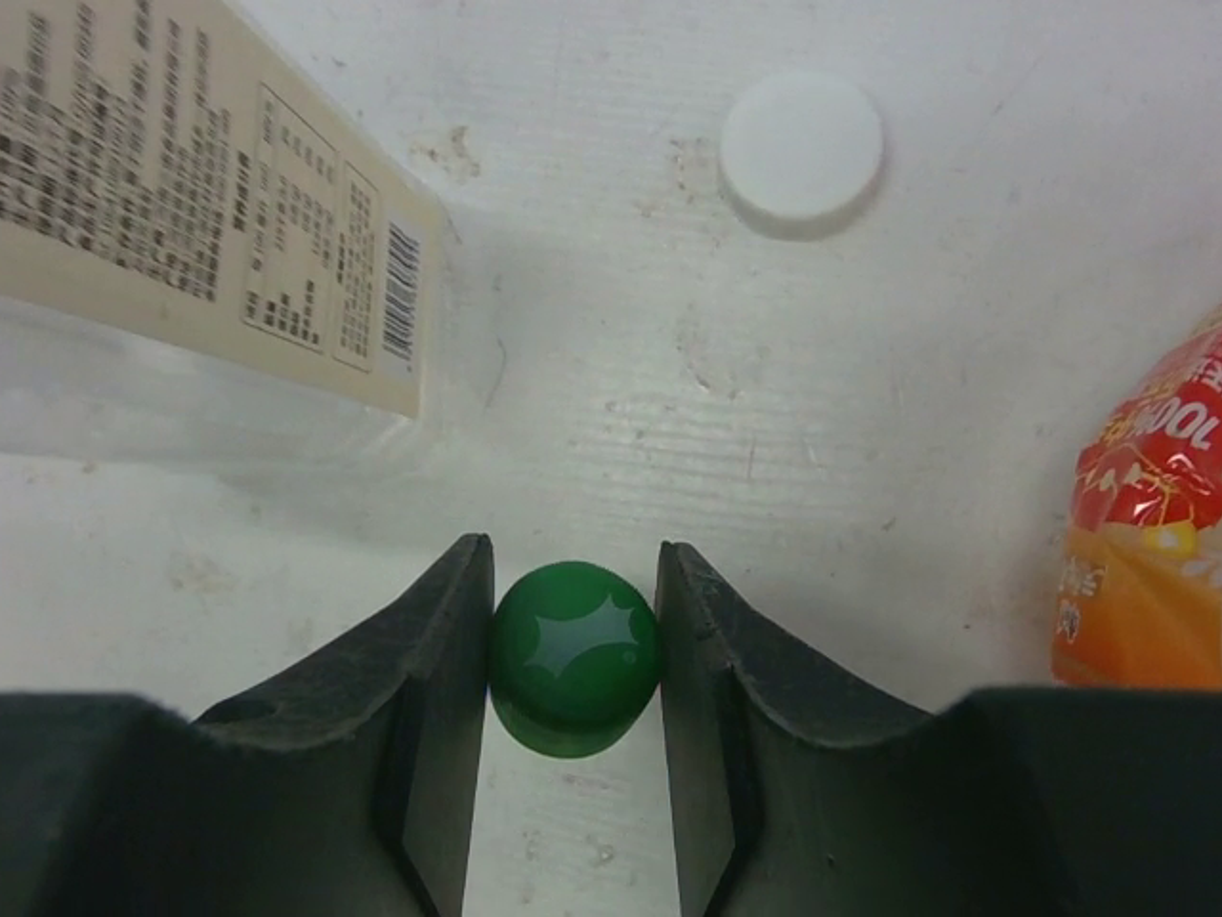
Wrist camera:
The real width of the white cap at (802, 132) is roughly 4 cm.
In this image, the depth of the white cap at (802, 132) is roughly 20 cm.
